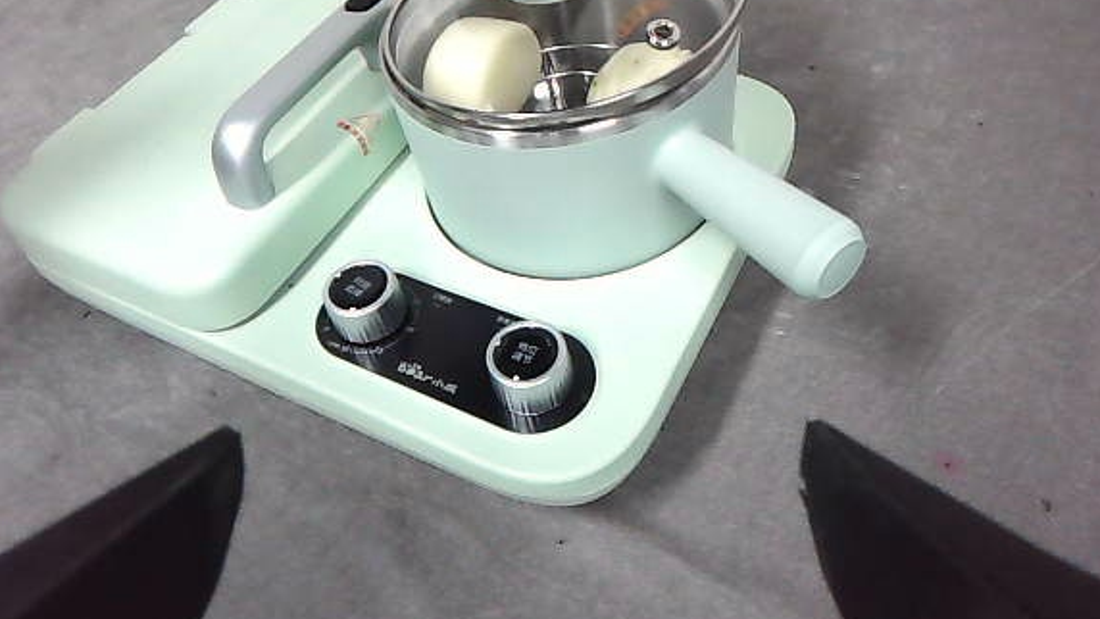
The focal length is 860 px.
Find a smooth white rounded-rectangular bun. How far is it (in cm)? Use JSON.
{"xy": [481, 66], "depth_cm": 39.0}
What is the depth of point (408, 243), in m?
0.417
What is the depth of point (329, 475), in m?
0.400
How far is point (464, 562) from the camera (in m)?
0.362
